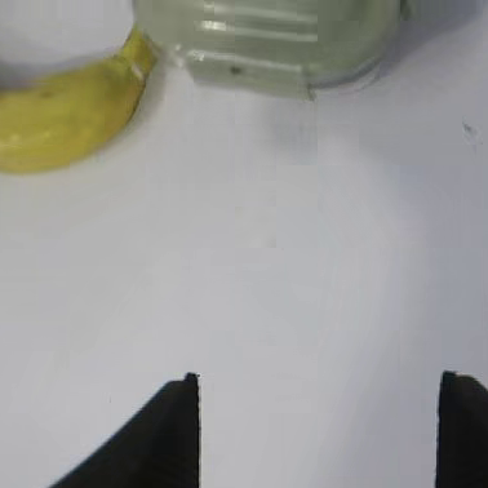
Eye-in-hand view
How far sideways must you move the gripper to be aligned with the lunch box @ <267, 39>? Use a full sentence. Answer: I need to move sideways to line up with the lunch box @ <267, 39>, and the move is 1.4 cm left.
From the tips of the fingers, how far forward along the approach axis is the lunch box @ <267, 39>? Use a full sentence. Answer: The forward distance from the fingertips along the approach axis to the lunch box @ <267, 39> is 14.3 cm.
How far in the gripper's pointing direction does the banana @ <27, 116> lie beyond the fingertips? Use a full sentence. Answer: Along where the gripper points, the separation between its tips and the banana @ <27, 116> is 17.5 cm.
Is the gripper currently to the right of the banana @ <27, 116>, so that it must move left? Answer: Yes.
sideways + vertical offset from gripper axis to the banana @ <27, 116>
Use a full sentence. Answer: Aligning the claw with the banana @ <27, 116> in the tool frame takes 11.6 cm left and 2.7 cm up.
